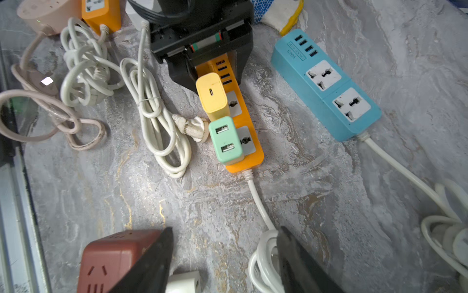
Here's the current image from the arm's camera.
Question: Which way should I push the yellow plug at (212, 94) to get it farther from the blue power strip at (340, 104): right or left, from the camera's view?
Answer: Left

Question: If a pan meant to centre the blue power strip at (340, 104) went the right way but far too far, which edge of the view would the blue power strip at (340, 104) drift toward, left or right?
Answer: Left

